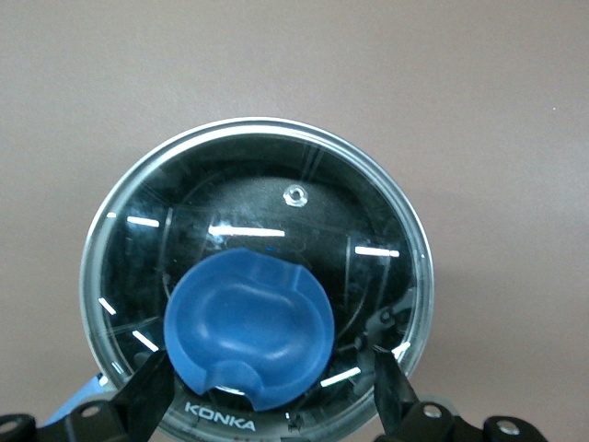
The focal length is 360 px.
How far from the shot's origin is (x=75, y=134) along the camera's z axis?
0.247m

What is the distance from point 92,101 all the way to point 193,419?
0.707 feet

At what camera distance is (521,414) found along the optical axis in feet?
0.913

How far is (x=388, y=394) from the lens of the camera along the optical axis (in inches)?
4.95

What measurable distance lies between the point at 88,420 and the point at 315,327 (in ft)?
0.244

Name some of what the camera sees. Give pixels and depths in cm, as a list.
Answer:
- blue knob [248, 322]: 13.2 cm

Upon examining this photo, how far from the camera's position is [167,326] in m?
0.127

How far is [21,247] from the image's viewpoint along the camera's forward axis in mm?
252

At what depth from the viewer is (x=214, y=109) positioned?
250mm

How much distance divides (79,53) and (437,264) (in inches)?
11.62

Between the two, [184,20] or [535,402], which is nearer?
[184,20]

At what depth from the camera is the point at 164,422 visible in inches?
7.01

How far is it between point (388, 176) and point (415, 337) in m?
0.087

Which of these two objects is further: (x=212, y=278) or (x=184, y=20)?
(x=184, y=20)

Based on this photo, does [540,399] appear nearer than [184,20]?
No

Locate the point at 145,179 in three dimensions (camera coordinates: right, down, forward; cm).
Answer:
(-7.3, -2.2, 17.2)

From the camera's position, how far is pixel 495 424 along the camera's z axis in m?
0.097

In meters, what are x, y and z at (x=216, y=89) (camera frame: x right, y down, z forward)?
(-0.057, -0.095, 0.249)
